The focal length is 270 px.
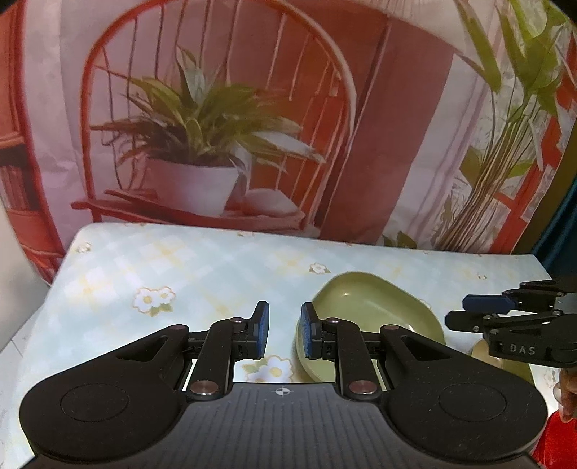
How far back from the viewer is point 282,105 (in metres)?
0.313

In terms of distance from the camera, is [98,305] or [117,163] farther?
[117,163]

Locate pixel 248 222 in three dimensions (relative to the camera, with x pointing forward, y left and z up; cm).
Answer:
(42.7, 5.5, 3.4)

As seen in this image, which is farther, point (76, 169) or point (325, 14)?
point (76, 169)

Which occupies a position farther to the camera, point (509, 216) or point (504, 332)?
point (509, 216)

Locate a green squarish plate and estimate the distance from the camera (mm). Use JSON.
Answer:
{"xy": [375, 310], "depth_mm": 278}

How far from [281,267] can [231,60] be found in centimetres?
26.3

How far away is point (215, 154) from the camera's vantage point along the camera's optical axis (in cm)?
35.2

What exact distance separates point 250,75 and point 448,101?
10.96 inches

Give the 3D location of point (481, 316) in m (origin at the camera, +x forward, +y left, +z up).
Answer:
(0.181, -0.172, -0.063)

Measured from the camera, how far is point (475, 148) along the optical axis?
1.127 ft

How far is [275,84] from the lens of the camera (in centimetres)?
29.3

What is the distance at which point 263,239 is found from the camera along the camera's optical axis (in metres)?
0.363

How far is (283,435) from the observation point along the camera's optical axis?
0.045 metres

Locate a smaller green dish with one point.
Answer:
(483, 355)

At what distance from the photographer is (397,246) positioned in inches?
18.99

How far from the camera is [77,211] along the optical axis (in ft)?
1.312

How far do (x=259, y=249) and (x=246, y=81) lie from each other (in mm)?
214

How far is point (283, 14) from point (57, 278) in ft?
1.361

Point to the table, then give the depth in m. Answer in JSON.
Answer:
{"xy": [180, 274], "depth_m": 0.283}
